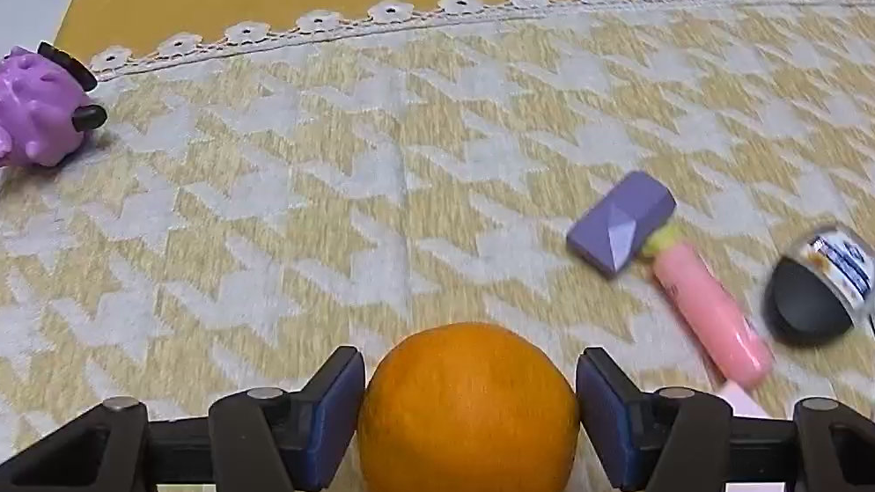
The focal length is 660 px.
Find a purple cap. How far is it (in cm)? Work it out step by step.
Location: (640, 202)
Endpoints: (599, 200), (644, 241)
Span in the image = √((644 - 599)² + (241 - 200)²) = 61 px
True span ≈ 2.1 cm
Depth = focal length × true span / span in the image = 660 × 2.1 / 61 = 22.7 cm
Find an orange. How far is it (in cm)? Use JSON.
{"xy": [468, 422], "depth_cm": 12.3}
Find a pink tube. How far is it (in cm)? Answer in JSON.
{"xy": [708, 310], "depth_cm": 19.7}
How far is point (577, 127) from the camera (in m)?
0.26
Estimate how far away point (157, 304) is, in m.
0.20
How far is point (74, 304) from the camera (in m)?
0.20
